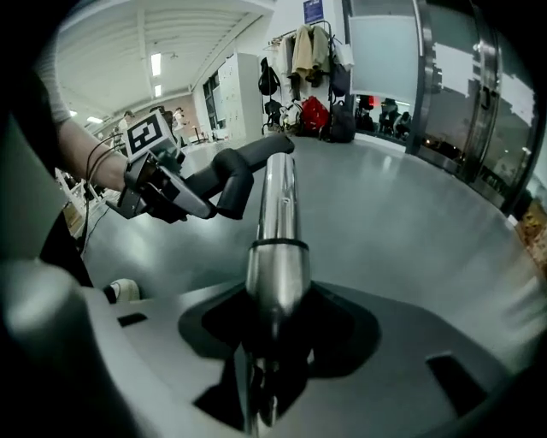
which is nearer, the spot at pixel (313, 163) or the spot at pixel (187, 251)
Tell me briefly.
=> the spot at pixel (187, 251)
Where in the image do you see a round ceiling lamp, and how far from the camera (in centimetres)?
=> I'd need a view that shows the round ceiling lamp, and this one doesn't.
